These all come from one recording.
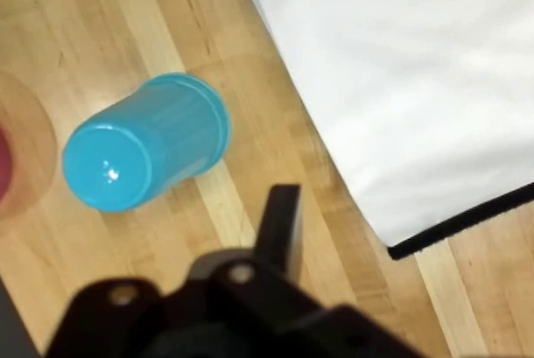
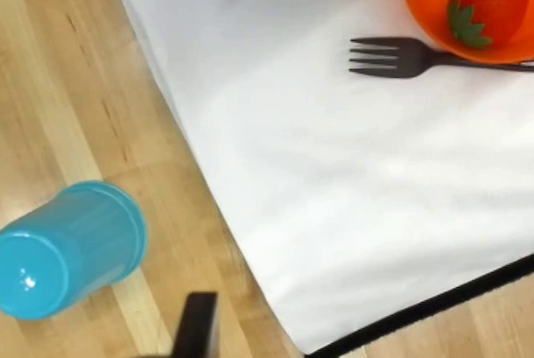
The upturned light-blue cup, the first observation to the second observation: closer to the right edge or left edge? left edge
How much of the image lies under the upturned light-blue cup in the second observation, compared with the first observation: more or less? less
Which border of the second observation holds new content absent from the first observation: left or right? right
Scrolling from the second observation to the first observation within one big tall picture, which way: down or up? down
